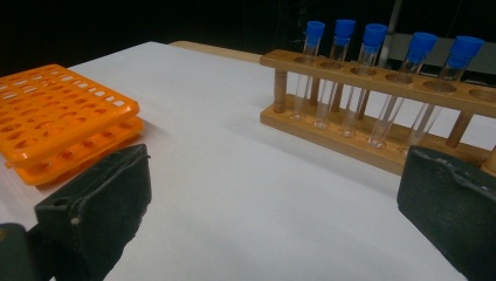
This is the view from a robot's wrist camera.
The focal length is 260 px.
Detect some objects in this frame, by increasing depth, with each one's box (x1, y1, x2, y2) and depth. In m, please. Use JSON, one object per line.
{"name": "test tube with blue cap", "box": [400, 36, 484, 157], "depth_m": 0.182}
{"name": "wooden test tube rack", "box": [260, 49, 496, 174], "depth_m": 0.186}
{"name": "test tube with blue cap", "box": [367, 33, 438, 149], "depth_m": 0.192}
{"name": "test tube with blue cap", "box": [339, 23, 387, 138], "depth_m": 0.202}
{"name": "test tube with blue cap", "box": [314, 19, 356, 129], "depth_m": 0.226}
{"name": "test tube with blue cap", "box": [446, 36, 484, 148], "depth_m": 0.232}
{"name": "test tube with blue cap", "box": [291, 21, 325, 121], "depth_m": 0.235}

